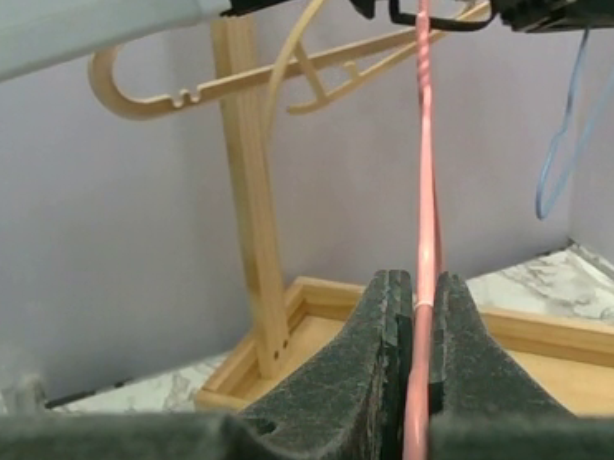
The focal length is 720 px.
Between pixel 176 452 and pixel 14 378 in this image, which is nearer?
pixel 176 452

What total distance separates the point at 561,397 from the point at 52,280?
55.7 centimetres

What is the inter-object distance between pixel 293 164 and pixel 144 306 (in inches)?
9.21

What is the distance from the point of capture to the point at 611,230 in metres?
0.973

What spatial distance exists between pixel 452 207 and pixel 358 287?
0.182m

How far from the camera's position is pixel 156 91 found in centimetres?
77.3

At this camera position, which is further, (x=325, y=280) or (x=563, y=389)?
(x=325, y=280)

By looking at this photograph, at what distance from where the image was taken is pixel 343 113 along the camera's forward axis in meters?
0.859

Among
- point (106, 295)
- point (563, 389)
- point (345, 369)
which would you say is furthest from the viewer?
point (106, 295)

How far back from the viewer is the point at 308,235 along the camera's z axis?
2.998ft

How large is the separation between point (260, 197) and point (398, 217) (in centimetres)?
26.3

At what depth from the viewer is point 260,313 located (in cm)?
80.0

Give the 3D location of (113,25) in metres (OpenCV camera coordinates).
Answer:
(-0.099, -0.108, 0.401)

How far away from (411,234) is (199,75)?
1.165 feet

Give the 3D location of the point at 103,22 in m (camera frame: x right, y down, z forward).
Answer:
(-0.104, -0.110, 0.399)

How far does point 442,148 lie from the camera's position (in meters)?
0.928

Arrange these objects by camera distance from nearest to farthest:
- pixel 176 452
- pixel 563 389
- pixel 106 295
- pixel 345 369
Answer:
pixel 176 452 < pixel 345 369 < pixel 563 389 < pixel 106 295

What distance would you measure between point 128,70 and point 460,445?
0.765 m

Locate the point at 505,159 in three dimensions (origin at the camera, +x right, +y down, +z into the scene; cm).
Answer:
(27.7, -9.8, 97.0)

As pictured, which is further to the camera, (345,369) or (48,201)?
(48,201)

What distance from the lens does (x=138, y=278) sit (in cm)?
86.0

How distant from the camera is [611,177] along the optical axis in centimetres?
94.7

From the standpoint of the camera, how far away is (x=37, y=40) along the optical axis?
400 mm
